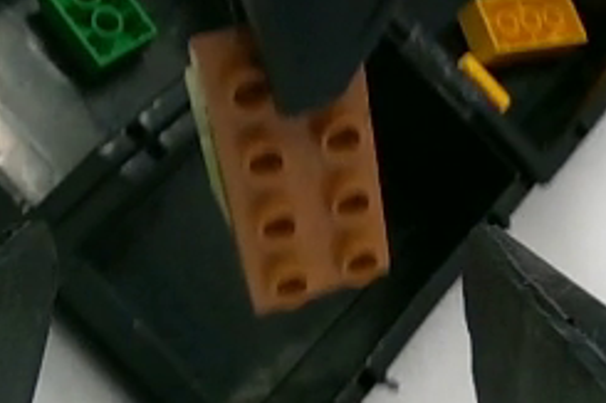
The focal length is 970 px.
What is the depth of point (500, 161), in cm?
40.4
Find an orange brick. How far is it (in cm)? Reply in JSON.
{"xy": [300, 179], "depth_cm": 19.2}
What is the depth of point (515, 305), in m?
0.112
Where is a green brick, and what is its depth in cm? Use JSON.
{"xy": [102, 25], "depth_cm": 42.5}
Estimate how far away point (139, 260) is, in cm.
40.8
